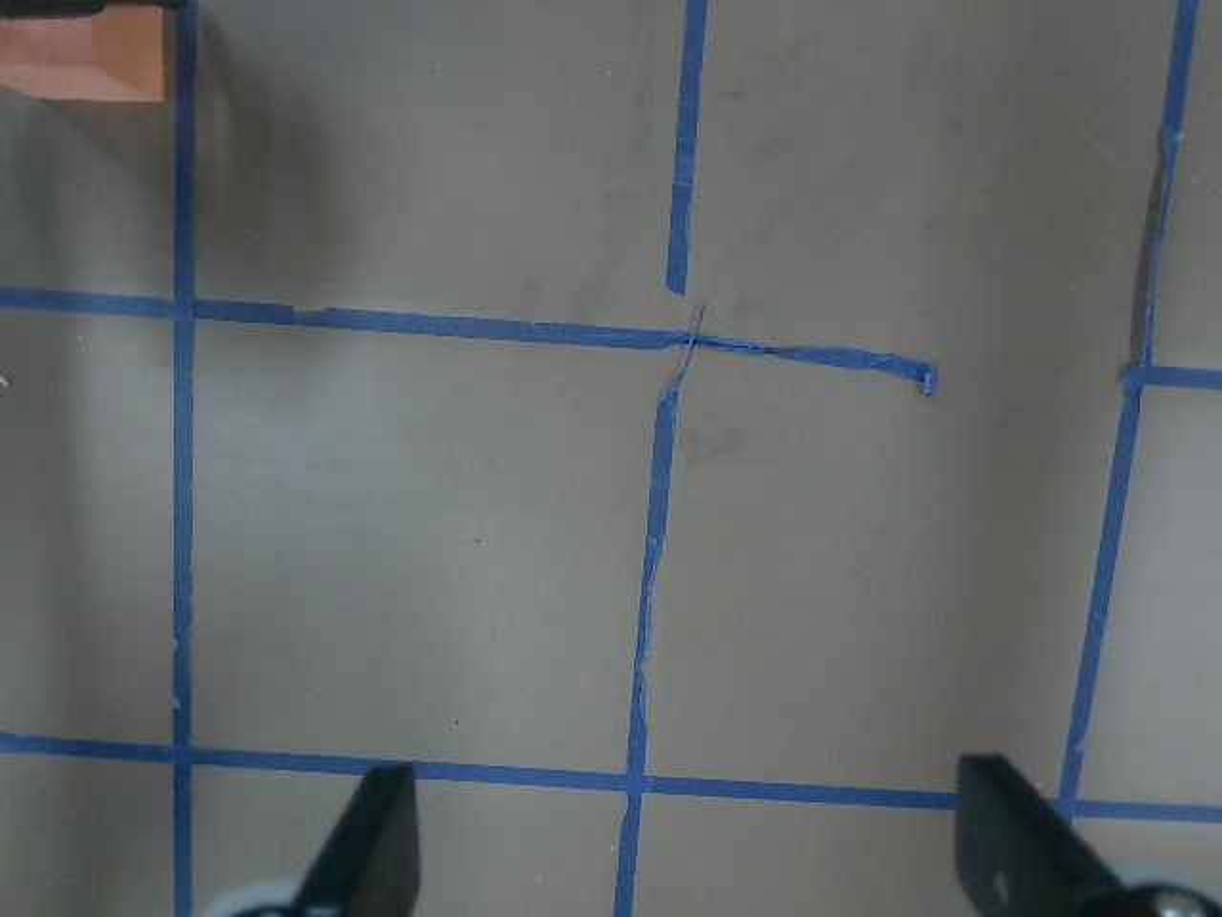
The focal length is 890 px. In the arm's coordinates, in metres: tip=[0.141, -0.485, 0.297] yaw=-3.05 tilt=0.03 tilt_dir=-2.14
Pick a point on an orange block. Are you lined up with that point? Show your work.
Orange block: at (107, 56)
Going straight down, the gripper lands at: (634, 526)
Error right in the picture: about -0.221 m
Error up in the picture: about 0.217 m
Picture right, in the arm's axes = (cos(yaw), sin(yaw)) = (cos(-3.05), sin(-3.05)) = (-0.996, -0.091)
Picture up, in the arm's axes = (-sin(yaw), cos(yaw)) = (0.091, -0.996)
Move = error right * picture right + error up * picture up = -0.221 * (-0.996, -0.091) + 0.217 * (0.091, -0.996) = (0.240, -0.196) m
Goal = tip + move = (0.141, -0.485) + (0.240, -0.196) = (0.381, -0.681) m
Length of the move = sqrt(0.240^2 + (-0.196)^2) = 0.310 m
Lined up (within 0.02 m)? 0.310 >= 0.02, so no
